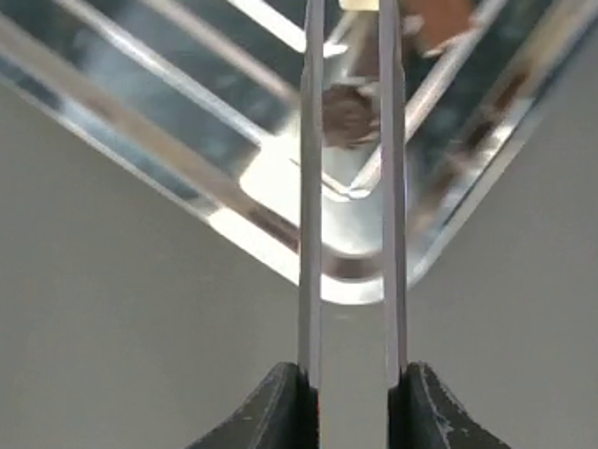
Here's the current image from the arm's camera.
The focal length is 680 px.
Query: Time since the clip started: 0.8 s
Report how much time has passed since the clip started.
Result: 0.8 seconds have passed since the clip started.
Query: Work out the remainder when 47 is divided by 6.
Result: The remainder is 5.
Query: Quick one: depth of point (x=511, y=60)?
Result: 0.293 m.
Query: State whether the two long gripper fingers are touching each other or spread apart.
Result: The two long fingers are spread apart.
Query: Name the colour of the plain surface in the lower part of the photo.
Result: Grey
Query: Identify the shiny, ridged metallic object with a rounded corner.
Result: It looks like a metallic tray with raised ridges.
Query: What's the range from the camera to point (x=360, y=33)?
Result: 0.296 m.
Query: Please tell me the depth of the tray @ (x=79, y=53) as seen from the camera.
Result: 0.311 m.
